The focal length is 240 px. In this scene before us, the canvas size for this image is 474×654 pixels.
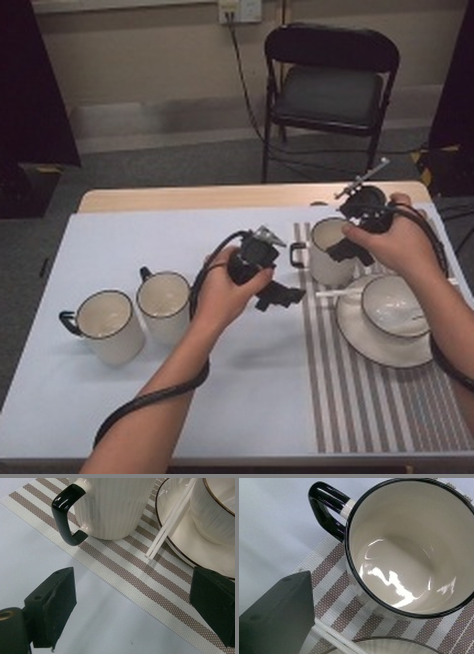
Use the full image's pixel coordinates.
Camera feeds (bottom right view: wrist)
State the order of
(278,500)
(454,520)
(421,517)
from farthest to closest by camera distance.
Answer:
(278,500) > (421,517) > (454,520)

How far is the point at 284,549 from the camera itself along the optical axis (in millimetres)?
239

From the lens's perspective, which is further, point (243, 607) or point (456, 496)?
point (243, 607)

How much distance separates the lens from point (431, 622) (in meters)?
0.222

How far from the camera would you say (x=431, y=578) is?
23.0 centimetres

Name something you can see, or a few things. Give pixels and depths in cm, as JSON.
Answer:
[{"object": "mug", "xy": [417, 547], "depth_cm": 23.6}]

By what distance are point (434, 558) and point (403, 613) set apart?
0.111 meters

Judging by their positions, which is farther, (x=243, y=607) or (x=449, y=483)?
(x=449, y=483)

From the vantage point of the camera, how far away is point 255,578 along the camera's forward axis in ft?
0.760

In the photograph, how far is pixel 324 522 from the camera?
208 mm

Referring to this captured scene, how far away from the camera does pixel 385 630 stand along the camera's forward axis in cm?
22.0

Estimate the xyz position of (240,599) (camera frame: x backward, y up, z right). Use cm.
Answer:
(-22.7, -3.1, -10.4)

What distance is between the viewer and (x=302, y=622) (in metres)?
0.088

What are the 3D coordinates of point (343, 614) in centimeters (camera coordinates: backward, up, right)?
(-22.3, -4.5, -1.2)

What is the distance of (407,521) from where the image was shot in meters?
0.206

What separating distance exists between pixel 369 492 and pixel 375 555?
0.325ft

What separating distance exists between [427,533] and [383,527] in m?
0.041

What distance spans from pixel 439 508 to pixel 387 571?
0.086 m
